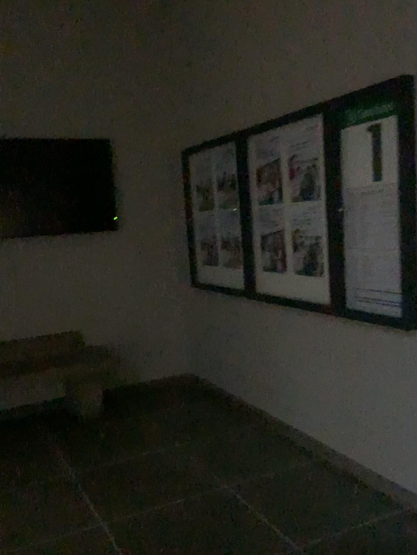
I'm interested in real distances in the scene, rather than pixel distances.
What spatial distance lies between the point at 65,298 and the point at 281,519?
2.64 metres

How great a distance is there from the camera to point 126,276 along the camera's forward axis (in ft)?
16.2

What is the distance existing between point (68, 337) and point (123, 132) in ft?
5.66

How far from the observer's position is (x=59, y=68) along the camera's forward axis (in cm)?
456

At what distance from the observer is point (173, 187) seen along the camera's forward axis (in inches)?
195

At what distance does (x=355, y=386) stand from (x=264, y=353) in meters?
0.96

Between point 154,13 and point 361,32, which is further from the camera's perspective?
point 154,13

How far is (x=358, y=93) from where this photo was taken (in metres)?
2.85

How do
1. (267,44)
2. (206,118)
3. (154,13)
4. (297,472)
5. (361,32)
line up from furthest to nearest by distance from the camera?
1. (154,13)
2. (206,118)
3. (267,44)
4. (297,472)
5. (361,32)

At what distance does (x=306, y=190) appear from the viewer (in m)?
3.35

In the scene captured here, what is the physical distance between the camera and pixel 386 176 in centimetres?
274

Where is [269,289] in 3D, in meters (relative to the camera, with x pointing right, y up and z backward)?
(0.40, -0.08, -3.85)

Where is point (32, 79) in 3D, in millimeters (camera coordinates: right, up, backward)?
(-1337, 1499, -4469)

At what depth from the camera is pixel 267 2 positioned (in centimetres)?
350

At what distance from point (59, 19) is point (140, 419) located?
10.2 ft

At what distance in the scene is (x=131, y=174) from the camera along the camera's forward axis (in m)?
4.88

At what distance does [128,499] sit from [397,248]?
186cm

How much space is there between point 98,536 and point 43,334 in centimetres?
222

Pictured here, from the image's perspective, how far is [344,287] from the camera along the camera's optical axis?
3119 millimetres

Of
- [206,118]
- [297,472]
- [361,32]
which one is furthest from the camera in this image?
[206,118]

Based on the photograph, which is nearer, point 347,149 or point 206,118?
point 347,149

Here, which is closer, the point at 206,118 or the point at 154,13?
the point at 206,118

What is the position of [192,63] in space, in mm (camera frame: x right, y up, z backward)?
(-123, 1659, -4572)
